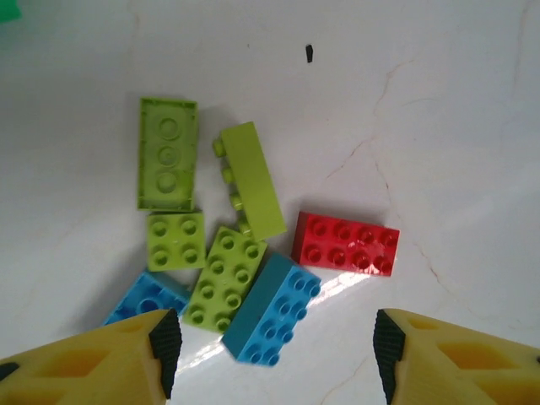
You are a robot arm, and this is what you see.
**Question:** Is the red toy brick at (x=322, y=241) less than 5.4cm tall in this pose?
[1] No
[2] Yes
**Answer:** 2

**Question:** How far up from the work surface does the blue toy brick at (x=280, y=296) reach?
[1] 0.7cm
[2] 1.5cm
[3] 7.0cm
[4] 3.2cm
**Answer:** 4

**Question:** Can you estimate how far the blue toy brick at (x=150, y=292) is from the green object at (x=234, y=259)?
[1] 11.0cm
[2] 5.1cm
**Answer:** 2

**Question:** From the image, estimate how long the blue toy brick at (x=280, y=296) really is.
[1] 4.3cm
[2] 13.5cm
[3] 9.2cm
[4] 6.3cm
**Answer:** 4

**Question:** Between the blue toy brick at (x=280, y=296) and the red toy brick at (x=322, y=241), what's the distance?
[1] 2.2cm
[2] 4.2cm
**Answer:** 2

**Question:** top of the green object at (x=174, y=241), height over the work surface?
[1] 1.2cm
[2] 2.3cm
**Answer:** 2

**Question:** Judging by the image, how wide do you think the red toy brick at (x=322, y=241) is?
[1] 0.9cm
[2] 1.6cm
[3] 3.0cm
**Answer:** 3

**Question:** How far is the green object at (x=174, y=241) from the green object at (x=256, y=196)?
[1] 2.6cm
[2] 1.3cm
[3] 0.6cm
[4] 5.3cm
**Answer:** 4

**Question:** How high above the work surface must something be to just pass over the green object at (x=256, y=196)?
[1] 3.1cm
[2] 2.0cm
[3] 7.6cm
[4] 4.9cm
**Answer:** 1

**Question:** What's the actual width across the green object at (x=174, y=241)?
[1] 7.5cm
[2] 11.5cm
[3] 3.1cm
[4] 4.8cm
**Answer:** 3

